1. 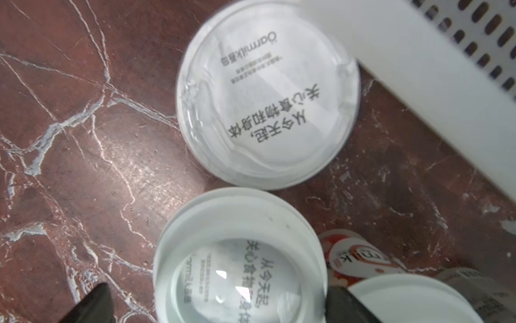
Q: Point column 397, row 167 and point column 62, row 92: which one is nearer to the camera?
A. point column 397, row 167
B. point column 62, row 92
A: B. point column 62, row 92
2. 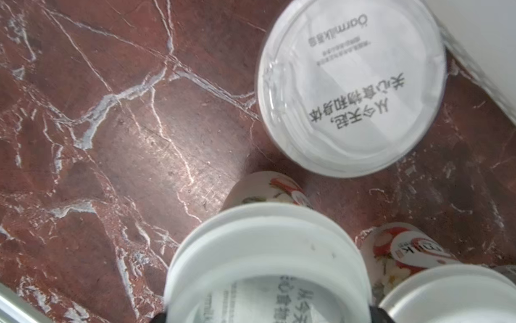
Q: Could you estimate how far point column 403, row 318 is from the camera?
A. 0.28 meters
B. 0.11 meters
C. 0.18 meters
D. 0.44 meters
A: B. 0.11 meters
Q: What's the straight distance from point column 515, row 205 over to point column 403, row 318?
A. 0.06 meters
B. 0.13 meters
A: B. 0.13 meters
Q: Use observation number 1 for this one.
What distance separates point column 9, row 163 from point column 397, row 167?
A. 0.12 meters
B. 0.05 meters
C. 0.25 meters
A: C. 0.25 meters
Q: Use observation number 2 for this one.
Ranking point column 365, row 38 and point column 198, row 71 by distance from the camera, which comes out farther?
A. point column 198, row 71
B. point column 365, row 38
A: A. point column 198, row 71
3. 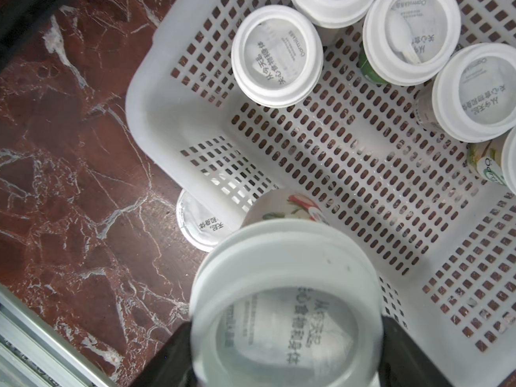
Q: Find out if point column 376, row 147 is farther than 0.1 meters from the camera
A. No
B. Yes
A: B. Yes
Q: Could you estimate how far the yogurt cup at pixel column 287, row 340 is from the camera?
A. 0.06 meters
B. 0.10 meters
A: B. 0.10 meters
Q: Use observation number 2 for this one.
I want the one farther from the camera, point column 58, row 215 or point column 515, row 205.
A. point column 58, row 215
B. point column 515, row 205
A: A. point column 58, row 215
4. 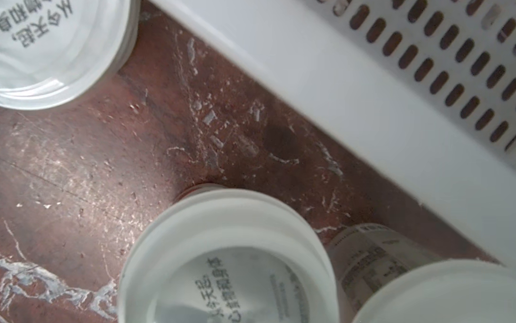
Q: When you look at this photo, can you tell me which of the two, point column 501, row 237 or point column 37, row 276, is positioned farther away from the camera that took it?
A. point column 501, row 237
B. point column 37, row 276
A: B. point column 37, row 276
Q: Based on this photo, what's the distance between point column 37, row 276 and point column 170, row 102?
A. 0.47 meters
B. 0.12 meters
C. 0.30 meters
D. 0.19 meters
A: B. 0.12 meters
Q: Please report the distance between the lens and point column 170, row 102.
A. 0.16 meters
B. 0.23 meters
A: A. 0.16 meters
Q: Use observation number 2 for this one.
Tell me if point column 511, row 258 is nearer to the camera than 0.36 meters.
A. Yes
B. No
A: A. Yes
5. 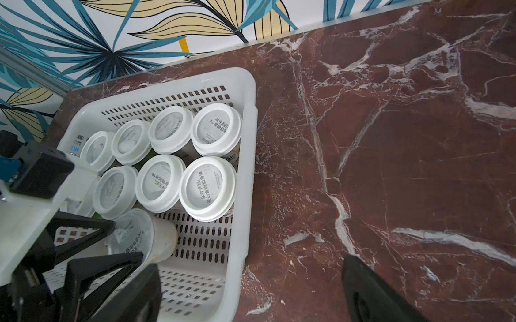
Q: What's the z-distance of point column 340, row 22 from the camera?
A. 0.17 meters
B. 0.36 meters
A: B. 0.36 meters
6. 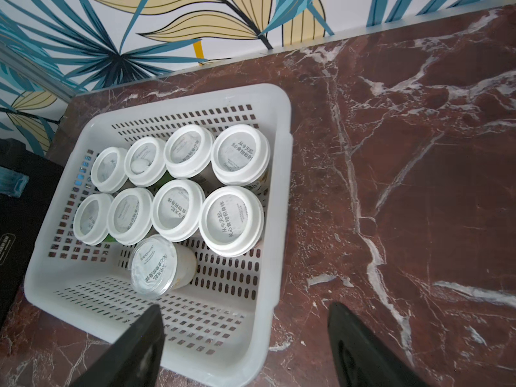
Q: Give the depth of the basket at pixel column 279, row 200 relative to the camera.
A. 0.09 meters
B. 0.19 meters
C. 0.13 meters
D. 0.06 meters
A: B. 0.19 meters
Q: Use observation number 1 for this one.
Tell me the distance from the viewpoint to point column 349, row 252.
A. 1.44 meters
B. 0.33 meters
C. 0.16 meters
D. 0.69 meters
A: C. 0.16 meters
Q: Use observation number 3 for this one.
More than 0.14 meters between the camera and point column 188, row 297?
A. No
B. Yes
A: B. Yes
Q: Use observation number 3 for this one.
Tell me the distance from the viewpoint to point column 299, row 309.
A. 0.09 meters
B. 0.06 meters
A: A. 0.09 meters
